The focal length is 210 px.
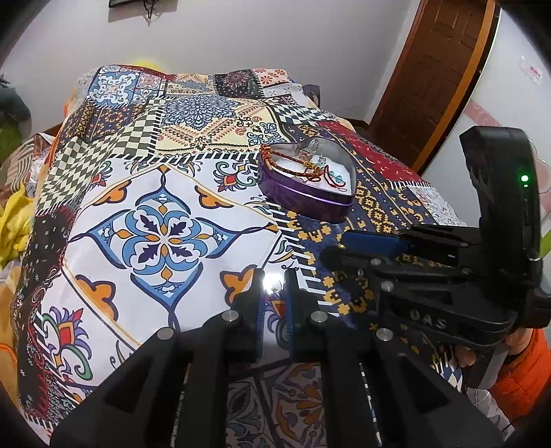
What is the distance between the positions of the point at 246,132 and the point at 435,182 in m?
1.167

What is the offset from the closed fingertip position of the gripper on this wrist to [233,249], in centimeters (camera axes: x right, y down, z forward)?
(-3.2, -1.4, 2.7)

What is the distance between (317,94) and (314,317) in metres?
1.522

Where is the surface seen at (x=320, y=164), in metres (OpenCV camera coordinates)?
(0.048, -0.062, 0.220)

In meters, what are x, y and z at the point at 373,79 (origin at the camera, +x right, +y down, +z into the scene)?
(0.936, -1.380, 1.545)

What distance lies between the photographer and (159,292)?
0.345ft

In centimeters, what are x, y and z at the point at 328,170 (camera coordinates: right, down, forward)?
(5.4, -5.3, 20.9)

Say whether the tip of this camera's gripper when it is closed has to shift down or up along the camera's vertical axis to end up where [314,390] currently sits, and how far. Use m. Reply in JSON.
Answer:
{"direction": "down", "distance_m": 0.062}

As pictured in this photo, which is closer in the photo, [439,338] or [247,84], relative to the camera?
[439,338]

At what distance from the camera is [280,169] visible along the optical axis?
0.191 meters

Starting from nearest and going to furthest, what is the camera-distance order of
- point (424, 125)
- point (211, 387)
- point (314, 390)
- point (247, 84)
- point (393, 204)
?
point (211, 387) → point (314, 390) → point (393, 204) → point (247, 84) → point (424, 125)

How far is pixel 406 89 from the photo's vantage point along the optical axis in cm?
137.1

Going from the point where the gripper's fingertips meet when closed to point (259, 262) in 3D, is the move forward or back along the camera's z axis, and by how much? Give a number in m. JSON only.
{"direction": "forward", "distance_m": 0.024}

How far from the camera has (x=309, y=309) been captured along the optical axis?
8.7cm

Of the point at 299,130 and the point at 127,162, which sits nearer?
the point at 127,162

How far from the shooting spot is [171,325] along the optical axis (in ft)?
0.297

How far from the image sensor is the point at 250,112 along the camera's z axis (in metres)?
0.287

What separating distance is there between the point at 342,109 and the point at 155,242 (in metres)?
2.091

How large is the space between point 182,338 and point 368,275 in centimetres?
10.9

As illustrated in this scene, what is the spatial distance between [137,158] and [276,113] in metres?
0.221

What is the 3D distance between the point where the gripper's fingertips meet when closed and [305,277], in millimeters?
33

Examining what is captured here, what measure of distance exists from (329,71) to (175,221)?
1.788 meters

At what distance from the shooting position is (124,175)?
0.514 ft

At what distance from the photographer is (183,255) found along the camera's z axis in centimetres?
13.7

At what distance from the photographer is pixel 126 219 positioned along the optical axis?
12.9 cm

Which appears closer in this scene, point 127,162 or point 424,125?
point 127,162

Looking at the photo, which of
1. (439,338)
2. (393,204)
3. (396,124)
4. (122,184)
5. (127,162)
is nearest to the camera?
(439,338)
